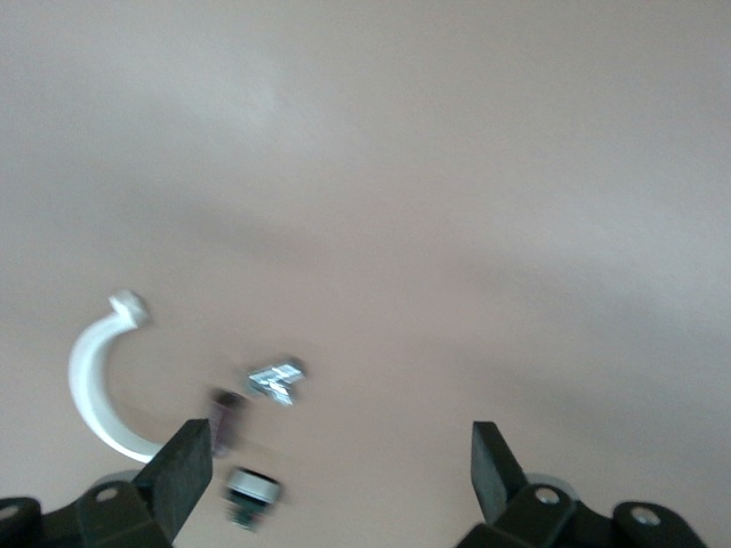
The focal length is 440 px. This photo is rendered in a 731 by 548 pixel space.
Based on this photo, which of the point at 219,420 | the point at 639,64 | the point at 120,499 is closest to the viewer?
the point at 120,499

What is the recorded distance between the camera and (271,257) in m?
0.427

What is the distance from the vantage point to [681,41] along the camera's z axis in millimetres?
356

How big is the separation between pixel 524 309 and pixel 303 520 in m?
0.327

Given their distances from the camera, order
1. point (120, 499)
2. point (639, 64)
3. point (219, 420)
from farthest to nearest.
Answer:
point (219, 420)
point (639, 64)
point (120, 499)

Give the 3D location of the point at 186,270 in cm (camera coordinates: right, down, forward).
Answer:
(-18.1, -0.9, 43.9)

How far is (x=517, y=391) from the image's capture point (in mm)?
428

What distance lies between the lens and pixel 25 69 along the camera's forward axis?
1.365ft

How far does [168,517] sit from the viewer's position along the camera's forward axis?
12.1cm

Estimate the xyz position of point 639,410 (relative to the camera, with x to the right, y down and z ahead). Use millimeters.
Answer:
(258, 126, 419)

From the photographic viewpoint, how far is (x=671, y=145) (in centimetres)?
37.2

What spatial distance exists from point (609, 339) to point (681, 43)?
0.255 metres

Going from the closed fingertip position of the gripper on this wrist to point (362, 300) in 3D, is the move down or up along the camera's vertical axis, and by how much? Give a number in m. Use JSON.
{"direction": "up", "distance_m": 0.041}

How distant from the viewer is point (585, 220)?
15.39 inches

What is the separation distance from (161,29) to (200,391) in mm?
350

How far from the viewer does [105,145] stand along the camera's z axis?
1.387 ft

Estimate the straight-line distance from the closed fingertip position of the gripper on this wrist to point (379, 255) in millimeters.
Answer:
266

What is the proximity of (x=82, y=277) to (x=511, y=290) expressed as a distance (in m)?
0.429

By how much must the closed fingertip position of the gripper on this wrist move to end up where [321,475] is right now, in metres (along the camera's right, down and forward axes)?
(-0.040, 0.146, 0.304)

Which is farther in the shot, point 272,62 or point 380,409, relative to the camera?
point 380,409

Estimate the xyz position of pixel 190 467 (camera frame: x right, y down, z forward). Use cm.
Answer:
(-5.5, 5.8, 13.4)

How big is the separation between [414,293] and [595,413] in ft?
0.693

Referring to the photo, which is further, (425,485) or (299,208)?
(425,485)

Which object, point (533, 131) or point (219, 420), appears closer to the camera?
point (533, 131)

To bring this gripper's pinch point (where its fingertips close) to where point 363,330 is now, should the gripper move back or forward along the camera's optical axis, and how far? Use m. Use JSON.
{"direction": "forward", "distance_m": 0.267}

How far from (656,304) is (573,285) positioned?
75 mm

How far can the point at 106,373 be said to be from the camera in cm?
47.2
